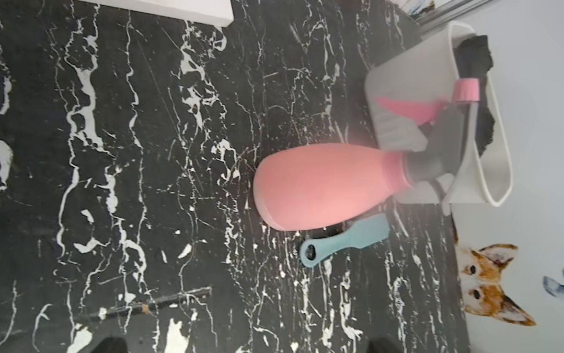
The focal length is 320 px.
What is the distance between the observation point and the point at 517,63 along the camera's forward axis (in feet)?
2.275

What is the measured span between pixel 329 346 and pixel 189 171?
260 mm

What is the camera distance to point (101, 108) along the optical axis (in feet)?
0.792

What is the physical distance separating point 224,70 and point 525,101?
63.8 centimetres

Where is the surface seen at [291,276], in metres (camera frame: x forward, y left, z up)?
(0.363, -0.008, -0.104)

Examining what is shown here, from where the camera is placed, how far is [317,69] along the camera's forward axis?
0.454 metres

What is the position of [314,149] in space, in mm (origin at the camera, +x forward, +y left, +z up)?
(307, -28, 24)

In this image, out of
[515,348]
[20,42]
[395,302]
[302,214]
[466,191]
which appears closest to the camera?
[20,42]

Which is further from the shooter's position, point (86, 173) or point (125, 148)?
point (125, 148)

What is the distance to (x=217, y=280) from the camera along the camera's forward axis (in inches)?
11.59

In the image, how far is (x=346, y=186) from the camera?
0.915 feet

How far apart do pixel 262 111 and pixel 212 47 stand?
84mm

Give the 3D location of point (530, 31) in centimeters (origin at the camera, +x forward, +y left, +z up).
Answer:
(68.1, -48.2, 26.6)

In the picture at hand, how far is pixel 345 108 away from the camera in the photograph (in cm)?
49.1

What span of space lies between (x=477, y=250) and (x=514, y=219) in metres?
0.091

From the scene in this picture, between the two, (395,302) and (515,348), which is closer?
(395,302)

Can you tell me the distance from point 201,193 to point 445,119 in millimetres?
206

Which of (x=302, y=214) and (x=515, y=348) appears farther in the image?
(x=515, y=348)

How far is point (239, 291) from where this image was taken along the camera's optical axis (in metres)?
0.310

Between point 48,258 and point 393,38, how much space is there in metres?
0.654

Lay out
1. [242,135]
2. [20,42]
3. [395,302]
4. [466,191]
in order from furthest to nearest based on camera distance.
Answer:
[395,302] > [466,191] > [242,135] > [20,42]

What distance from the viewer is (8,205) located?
0.191 meters

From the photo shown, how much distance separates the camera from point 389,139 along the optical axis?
51.2cm
